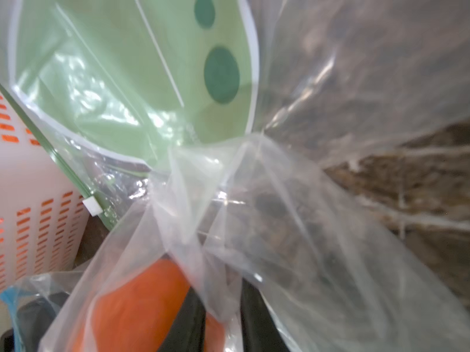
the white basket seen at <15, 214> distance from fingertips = 135 mm
